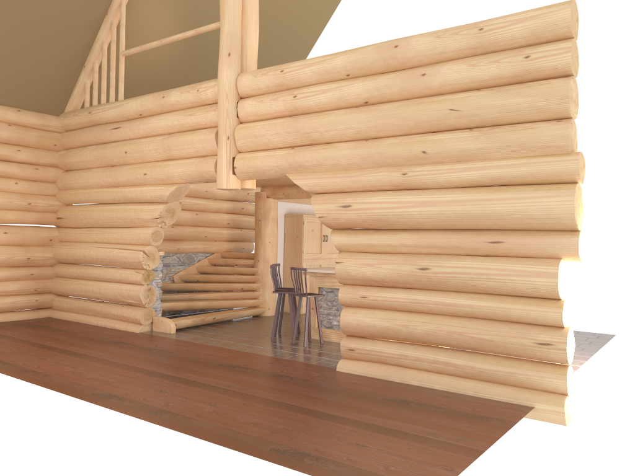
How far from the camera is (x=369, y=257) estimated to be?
7.40 meters

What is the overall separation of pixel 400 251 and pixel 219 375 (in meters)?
2.87

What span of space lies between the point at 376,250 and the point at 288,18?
30.2 feet

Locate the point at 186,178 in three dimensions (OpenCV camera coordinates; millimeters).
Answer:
(-2284, -1036, 9623)

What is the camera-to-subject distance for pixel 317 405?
593cm

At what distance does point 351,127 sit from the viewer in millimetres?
7591

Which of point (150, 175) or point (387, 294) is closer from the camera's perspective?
point (387, 294)

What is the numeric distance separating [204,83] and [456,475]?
7485 mm

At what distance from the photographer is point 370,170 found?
7.46 m

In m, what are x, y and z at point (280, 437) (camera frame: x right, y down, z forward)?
(-0.33, 1.80, 4.94)

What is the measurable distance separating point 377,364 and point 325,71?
4.18m

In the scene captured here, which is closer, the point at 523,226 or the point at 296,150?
the point at 523,226

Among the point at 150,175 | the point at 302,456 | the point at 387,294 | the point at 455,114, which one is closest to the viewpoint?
the point at 302,456

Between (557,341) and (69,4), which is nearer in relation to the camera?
(557,341)

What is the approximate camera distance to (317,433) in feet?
16.6

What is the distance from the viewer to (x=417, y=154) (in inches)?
275

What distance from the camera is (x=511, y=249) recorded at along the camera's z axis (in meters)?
6.38

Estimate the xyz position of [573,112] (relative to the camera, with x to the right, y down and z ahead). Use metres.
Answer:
(2.87, -1.41, 6.15)

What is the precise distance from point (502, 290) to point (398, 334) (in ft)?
4.78

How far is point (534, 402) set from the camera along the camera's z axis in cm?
603

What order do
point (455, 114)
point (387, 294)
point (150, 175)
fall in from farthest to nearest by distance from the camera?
1. point (150, 175)
2. point (387, 294)
3. point (455, 114)

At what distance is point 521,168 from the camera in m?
6.25

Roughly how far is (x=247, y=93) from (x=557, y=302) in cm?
562
